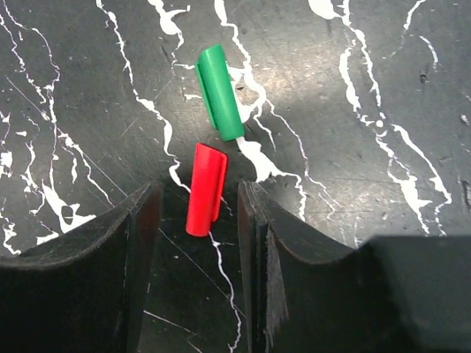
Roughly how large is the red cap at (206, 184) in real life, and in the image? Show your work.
Actual span ≈ 4.0 cm
Edges: (199, 235), (212, 148)
Span in the image = √((212 − 199)² + (235 − 148)²) = 88 px
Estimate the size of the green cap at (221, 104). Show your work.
Actual span ≈ 4.0 cm
Edges: (207, 50), (230, 139)
Span in the image = √((230 − 207)² + (139 − 50)²) = 92 px
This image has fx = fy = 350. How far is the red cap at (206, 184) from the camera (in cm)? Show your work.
Depth = focal length × actual span ÷ span in the image = 350 × 4.0 ÷ 88 = 15.9 cm
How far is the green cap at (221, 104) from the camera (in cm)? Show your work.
Depth = focal length × actual span ÷ span in the image = 350 × 4.0 ÷ 92 = 15.2 cm
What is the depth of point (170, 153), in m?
0.167
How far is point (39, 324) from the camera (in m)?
0.051
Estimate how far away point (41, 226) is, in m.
0.174
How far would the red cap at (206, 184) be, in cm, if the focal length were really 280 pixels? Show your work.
Depth = focal length × actual span ÷ span in the image = 280 × 4.0 ÷ 88 = 12.7 cm
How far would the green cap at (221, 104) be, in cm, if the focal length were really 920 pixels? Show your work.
Depth = focal length × actual span ÷ span in the image = 920 × 4.0 ÷ 92 = 40.0 cm
